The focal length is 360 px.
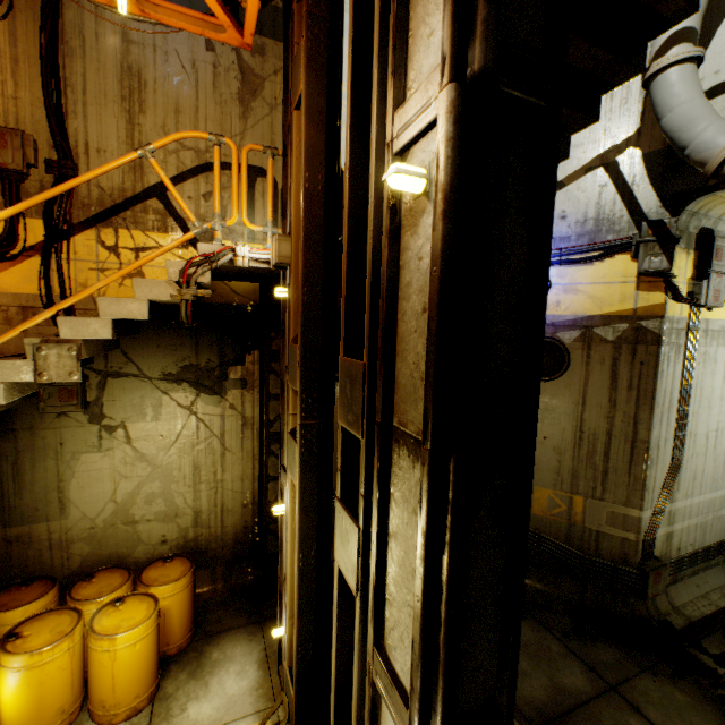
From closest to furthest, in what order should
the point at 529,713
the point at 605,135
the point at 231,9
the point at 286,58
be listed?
1. the point at 231,9
2. the point at 286,58
3. the point at 529,713
4. the point at 605,135

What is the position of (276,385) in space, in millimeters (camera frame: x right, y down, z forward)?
(-1527, 415, 6473)

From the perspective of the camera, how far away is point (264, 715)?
4.69m

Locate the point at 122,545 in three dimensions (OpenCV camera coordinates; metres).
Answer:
(-4.13, 3.15, 6.25)

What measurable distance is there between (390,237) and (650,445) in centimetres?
660

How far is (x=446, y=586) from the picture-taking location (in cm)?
160

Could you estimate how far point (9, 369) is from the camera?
390 centimetres

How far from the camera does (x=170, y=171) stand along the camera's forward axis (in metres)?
5.96

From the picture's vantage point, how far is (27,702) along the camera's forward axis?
4133mm

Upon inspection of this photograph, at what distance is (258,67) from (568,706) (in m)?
10.9

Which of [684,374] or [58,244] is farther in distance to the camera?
[684,374]

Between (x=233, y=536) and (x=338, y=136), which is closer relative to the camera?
(x=338, y=136)

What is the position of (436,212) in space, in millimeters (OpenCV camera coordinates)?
(311, -629, 1520)

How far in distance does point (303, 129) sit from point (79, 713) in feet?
24.4

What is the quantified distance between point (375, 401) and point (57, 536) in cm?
673

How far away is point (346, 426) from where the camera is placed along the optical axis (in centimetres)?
245

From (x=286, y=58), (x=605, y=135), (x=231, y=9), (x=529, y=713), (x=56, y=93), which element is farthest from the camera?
(x=605, y=135)

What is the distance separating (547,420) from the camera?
271 inches

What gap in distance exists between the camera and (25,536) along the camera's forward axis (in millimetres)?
5703

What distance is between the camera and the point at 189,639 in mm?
5648

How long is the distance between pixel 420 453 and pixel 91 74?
24.5ft

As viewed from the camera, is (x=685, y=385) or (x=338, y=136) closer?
(x=338, y=136)

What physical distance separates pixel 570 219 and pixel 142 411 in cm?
820
